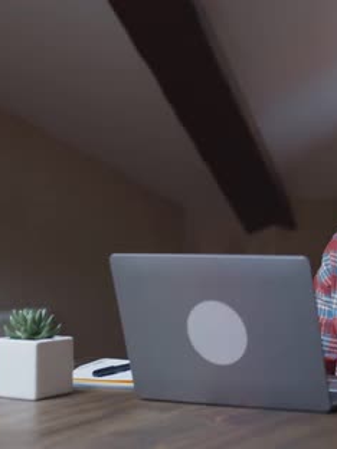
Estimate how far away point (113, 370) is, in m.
1.69
